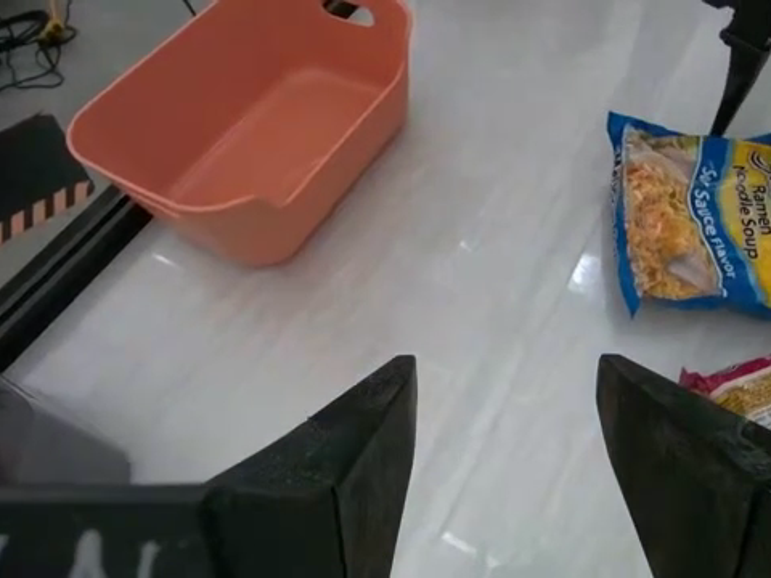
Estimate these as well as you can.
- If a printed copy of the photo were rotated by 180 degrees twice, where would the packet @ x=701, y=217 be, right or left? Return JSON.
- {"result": "right"}
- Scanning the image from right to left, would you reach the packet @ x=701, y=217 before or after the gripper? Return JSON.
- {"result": "before"}
